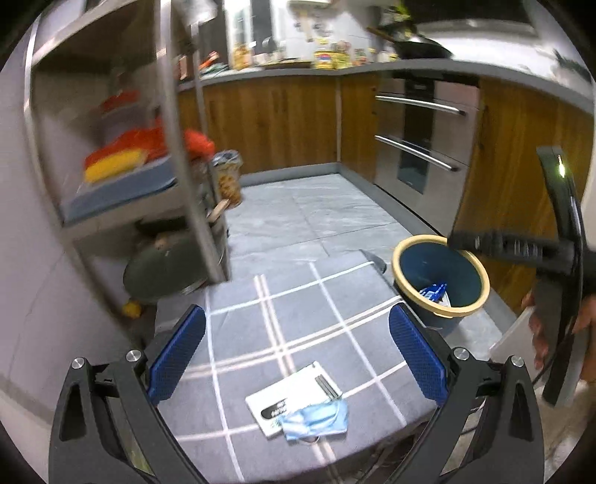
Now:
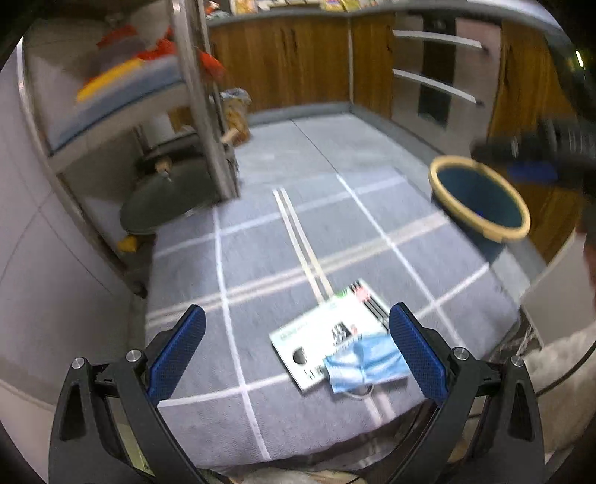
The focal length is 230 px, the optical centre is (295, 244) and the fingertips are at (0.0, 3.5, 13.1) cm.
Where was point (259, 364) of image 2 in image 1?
[238, 416]
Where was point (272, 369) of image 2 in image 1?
[247, 420]
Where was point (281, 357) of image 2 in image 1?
[253, 414]
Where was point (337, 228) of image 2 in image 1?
[303, 315]
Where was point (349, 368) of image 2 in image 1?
[297, 424]
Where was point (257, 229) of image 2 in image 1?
[240, 312]
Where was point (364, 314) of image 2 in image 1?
[315, 387]
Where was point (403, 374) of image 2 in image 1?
[339, 431]
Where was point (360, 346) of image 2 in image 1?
[305, 411]
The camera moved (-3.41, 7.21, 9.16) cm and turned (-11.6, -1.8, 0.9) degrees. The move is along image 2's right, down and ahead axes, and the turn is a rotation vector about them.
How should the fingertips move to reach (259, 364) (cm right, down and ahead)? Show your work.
Same point in image 1: (238, 416)
Lens distortion: too large to triangulate
Estimated depth ≈ 22.0 cm
Right of the camera ≈ -4.0 cm
Down from the camera ≈ 12.9 cm
From the fingertips = (right, down, depth) - fingertips = (-4.0, 12.9, 22.0) - (0.0, 3.5, 13.1) = (-4.0, 9.4, 8.9) cm
Between the fingers? no
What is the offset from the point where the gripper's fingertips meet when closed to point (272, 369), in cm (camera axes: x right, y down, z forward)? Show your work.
Same point in image 1: (247, 420)
Lens distortion: too large to triangulate
Estimated depth ≈ 21.5 cm
Right of the camera ≈ -2.5 cm
Down from the camera ≈ 13.2 cm
From the fingertips = (right, down, depth) - fingertips = (-2.5, 13.2, 21.5) - (0.0, 3.5, 13.1) = (-2.5, 9.7, 8.4) cm
Between the fingers? no
